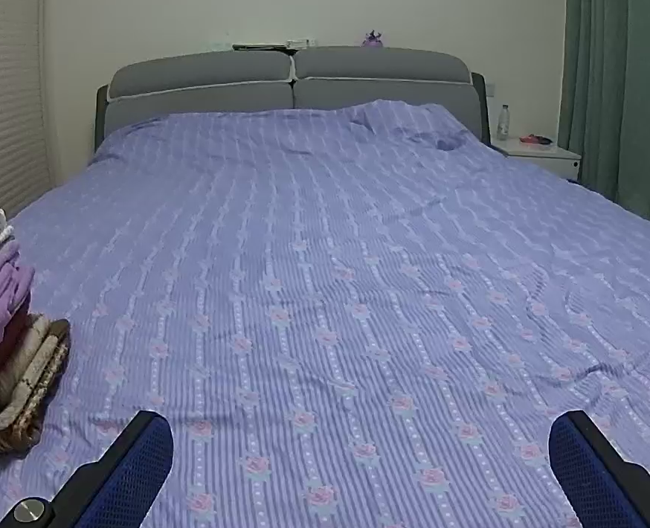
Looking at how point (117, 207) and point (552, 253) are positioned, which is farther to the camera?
point (117, 207)

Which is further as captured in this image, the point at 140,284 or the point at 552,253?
the point at 552,253

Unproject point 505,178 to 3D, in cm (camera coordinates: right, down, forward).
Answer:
(48.6, -23.8, 116.2)

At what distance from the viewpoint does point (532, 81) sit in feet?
7.558

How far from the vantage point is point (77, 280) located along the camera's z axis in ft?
2.148

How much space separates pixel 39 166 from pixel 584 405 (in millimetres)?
2498

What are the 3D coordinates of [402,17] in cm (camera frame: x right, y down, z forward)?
(38.7, -130.8, 214.5)

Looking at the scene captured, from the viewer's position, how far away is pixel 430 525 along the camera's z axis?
1.030ft

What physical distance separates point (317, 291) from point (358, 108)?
130.3 centimetres

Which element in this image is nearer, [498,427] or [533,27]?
[498,427]

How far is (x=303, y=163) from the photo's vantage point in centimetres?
125.7

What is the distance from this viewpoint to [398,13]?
83.96 inches

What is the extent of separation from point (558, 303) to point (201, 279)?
0.509 meters

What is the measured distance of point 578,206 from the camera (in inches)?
38.62

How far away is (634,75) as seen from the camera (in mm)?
1635

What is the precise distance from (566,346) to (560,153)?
2.153 m

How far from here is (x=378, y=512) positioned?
1.080ft
